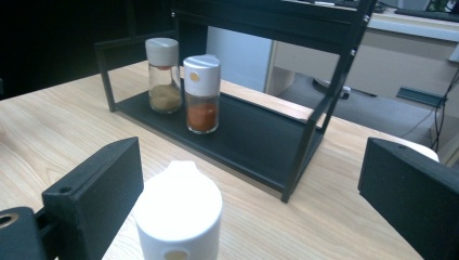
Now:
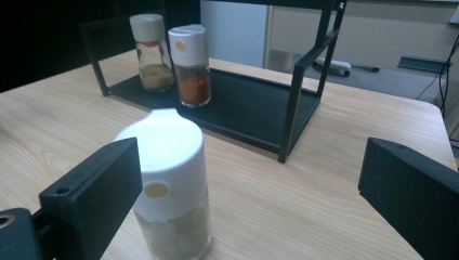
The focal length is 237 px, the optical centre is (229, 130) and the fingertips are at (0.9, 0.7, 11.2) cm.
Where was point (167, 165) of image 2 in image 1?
[188, 234]
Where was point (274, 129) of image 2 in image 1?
[280, 167]
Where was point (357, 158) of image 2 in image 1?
[357, 203]
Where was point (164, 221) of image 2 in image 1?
out of view
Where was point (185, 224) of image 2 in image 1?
out of view
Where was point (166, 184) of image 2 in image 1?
[185, 251]
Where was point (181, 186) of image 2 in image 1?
[199, 251]
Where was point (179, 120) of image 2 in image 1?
[197, 177]
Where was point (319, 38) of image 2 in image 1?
[333, 85]
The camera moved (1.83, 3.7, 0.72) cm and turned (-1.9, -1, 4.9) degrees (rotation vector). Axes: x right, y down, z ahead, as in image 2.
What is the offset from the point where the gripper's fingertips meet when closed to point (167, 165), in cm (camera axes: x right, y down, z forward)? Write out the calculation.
In image 1: (188, 234)
Lens distortion: small
Without the rotation = (188, 234) rotated by (1.9, 1, -4.9) degrees = (201, 227)
Shift in y = 227 - 165 = 62 px
Pixels from centre = 227 - 130 = 97 px
Depth = (focal length × move down - pixels from centre × move ahead) / shift = (237 × 3.7 - 97 × 0.72) / 62 = (876.9 - 69.84) / 62 = 807.06 / 62 = 13.0 cm
Right of the camera = (x - centre x) × depth / focal length = (167 - 229) × 13.0 / 237 = -3.4 cm
Down from the camera = (y - centre y) × depth / focal length = (165 - 130) × 13.0 / 237 = 1.9 cm
Offset = (right, down, depth) - fingertips = (-3.4, 1.9, 13.0) - (0.9, 0.7, 11.2) = (-4.3, 1.2, 1.8) cm
Between the fingers? maybe
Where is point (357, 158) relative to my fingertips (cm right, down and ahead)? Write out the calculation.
In image 1: (357, 203)
Lens distortion: small
Without the rotation = (357, 203) rotated by (1.9, 1, -4.9) degrees = (367, 184)
Shift in y = 184 - 158 = 26 px
Pixels from centre = 184 - 130 = 54 px
Depth = (focal length × move down - pixels from centre × move ahead) / shift = (237 × 3.7 - 54 × 0.72) / 26 = (876.9 - 38.88) / 26 = 838.02 / 26 = 32.2 cm
Right of the camera ≈ 17.6 cm
Down from the camera ≈ 3.9 cm
Offset = (right, down, depth) - fingertips = (17.6, 3.9, 32.2) - (0.9, 0.7, 11.2) = (16.7, 3.2, 21.0) cm
Between the fingers? no
